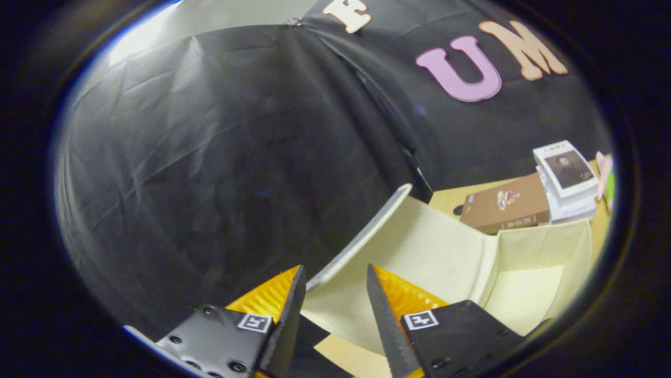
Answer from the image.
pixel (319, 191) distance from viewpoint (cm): 57.6
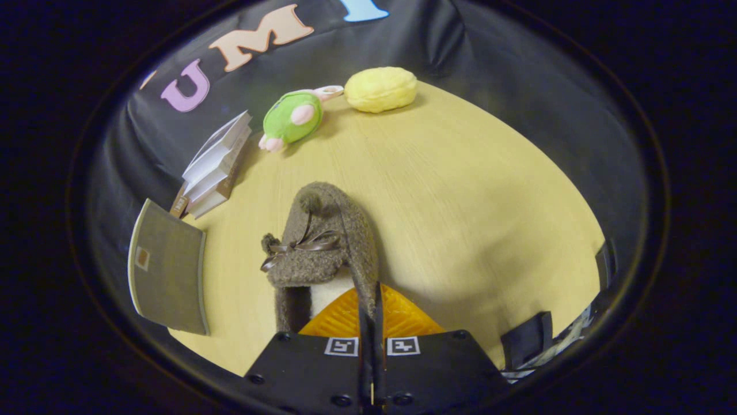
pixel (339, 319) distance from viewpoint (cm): 9.9
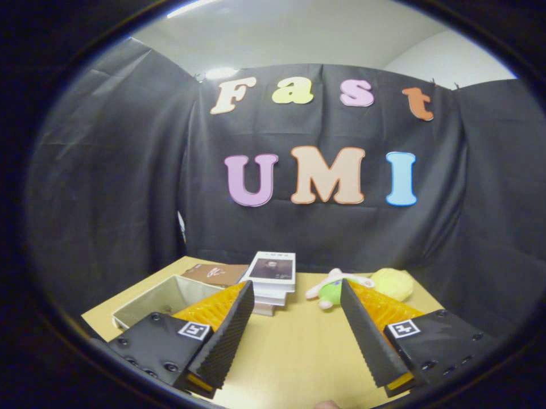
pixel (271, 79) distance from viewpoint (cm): 94.0
